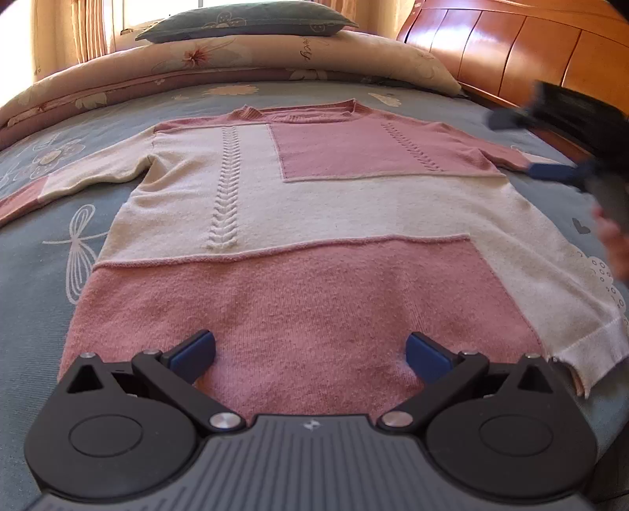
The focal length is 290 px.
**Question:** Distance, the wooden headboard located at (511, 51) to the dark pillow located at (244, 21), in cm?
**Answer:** 92.3 centimeters

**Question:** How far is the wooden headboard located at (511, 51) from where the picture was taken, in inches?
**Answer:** 25.3 inches

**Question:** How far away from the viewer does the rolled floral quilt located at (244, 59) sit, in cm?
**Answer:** 69.3 centimeters

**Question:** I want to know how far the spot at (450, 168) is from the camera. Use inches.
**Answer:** 12.3 inches

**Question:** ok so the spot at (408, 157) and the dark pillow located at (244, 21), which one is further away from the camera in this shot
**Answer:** The dark pillow located at (244, 21)

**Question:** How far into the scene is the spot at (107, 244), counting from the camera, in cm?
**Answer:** 18.3 centimeters

